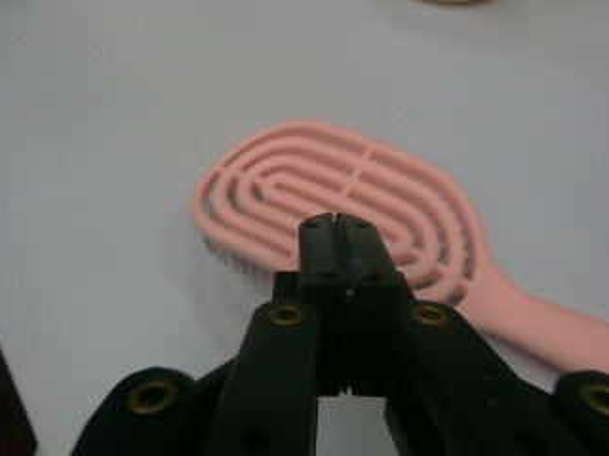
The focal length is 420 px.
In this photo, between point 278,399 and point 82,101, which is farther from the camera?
point 82,101

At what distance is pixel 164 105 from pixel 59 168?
6.6 centimetres

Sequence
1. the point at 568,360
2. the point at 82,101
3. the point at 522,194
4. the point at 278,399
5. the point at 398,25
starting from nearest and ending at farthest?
the point at 278,399
the point at 568,360
the point at 522,194
the point at 82,101
the point at 398,25

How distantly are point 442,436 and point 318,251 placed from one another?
0.045 m

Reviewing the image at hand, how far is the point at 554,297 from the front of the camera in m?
0.171

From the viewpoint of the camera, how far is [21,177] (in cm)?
20.4

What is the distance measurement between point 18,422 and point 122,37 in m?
0.240

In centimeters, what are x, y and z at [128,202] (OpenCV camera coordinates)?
(-8.4, -1.2, 19.6)

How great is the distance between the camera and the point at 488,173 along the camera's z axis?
0.208 m

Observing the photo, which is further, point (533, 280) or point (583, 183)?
point (583, 183)

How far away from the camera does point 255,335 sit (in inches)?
2.61

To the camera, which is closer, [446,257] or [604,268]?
[446,257]

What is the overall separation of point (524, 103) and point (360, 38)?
0.360 ft

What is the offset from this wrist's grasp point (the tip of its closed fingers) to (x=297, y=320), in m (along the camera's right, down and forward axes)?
(-0.007, 0.009, -0.041)

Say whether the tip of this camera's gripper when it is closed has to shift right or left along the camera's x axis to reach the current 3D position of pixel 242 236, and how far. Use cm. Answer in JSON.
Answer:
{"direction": "left", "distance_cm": 2.8}

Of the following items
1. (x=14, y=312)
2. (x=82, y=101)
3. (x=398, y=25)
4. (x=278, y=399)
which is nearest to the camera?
(x=278, y=399)

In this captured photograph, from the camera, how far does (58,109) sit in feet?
0.766

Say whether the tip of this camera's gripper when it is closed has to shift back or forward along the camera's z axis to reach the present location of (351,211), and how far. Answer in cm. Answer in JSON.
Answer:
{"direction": "forward", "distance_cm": 4.5}

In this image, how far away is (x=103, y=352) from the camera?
0.155 meters

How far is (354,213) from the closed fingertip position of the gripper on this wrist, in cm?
4.8

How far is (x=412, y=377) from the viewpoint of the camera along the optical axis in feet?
0.211

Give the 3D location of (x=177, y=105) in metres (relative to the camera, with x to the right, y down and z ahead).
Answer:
(-0.073, -0.071, 0.235)

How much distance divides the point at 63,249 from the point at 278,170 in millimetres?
103

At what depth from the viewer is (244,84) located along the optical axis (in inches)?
9.72

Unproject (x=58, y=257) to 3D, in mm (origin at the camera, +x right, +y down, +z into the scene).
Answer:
(-109, 13, 178)

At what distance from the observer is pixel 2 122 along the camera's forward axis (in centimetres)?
22.7

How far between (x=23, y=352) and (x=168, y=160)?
10.7cm
